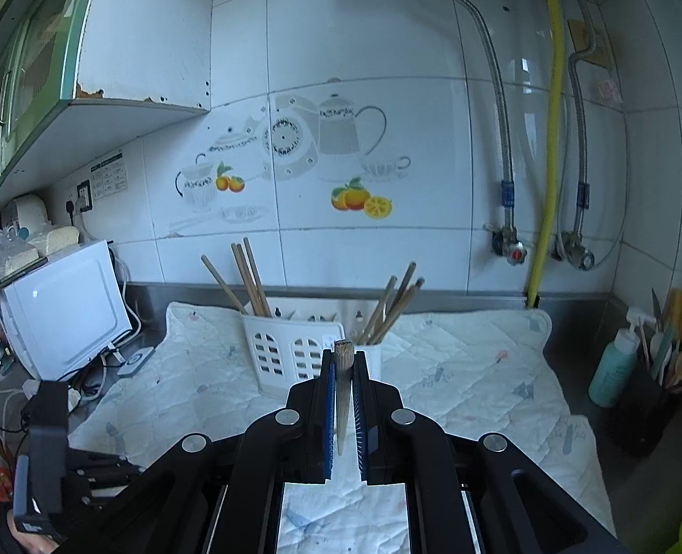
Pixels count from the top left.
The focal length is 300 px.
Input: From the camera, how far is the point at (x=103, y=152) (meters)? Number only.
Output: 0.537
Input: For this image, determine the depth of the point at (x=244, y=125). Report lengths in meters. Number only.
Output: 0.476
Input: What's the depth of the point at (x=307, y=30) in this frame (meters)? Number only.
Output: 0.389
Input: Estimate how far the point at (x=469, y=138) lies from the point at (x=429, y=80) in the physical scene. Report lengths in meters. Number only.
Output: 0.114
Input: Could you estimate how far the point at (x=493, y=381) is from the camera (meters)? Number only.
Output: 0.422
